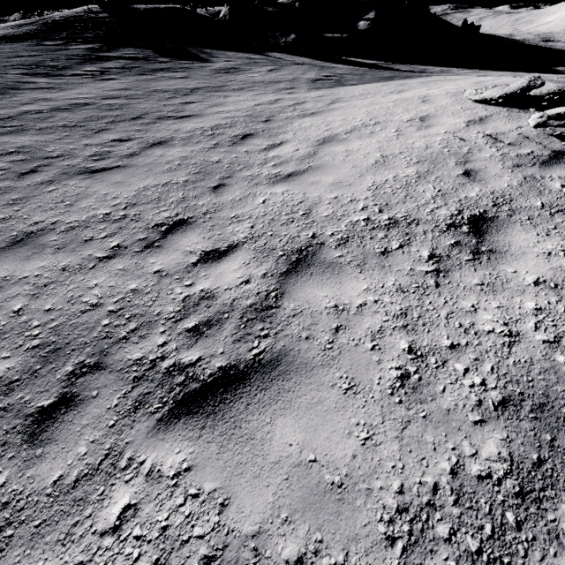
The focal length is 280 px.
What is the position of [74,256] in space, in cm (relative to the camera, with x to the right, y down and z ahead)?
(-284, -36, 386)

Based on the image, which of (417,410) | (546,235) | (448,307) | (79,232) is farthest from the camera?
(79,232)

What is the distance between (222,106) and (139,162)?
200 inches

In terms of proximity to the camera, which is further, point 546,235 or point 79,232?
point 79,232

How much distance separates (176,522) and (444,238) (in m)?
3.68

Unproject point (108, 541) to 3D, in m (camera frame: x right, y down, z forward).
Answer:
(-1.08, 1.61, 1.75)

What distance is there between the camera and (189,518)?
1779 mm

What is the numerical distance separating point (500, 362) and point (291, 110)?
9.04m

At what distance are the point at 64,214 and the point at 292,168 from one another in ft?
13.3

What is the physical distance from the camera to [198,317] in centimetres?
302

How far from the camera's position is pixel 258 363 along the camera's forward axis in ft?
8.25

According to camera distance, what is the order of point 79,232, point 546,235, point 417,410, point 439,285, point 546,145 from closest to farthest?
1. point 417,410
2. point 439,285
3. point 546,235
4. point 79,232
5. point 546,145

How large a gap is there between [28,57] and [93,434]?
21.0m

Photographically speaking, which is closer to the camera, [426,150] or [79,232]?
[79,232]

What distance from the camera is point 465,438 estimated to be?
6.24 ft

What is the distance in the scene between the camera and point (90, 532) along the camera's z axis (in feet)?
5.90

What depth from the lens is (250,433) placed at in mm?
2094

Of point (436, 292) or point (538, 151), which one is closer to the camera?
point (436, 292)

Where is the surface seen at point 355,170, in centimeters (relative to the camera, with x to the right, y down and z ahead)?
(128, -196, 495)

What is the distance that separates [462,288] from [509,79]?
8467 mm

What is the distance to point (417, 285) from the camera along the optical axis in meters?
2.91

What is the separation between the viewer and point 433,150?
506 cm

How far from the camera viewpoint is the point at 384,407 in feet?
6.88
